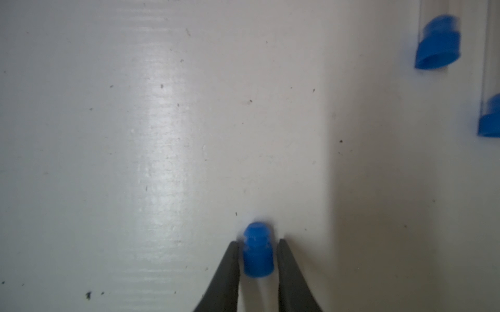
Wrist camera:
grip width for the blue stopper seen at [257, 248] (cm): 1.5
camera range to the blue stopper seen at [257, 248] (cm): 8.7
